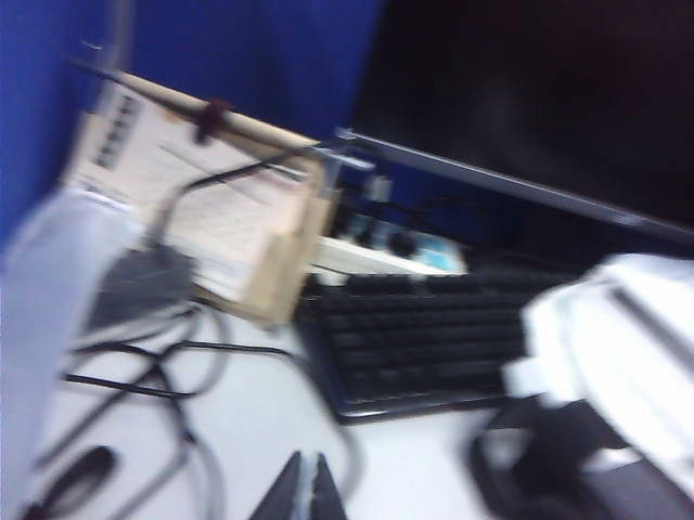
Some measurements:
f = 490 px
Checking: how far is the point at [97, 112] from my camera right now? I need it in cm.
Around 39.7 centimetres.
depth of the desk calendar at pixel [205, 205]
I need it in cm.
About 39.8 centimetres.
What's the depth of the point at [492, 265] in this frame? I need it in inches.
23.3 inches.
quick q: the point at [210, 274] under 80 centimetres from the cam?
yes
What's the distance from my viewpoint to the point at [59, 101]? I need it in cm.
39.2 centimetres, roughly.
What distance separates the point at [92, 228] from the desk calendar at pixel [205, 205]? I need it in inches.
Approximately 3.4 inches.
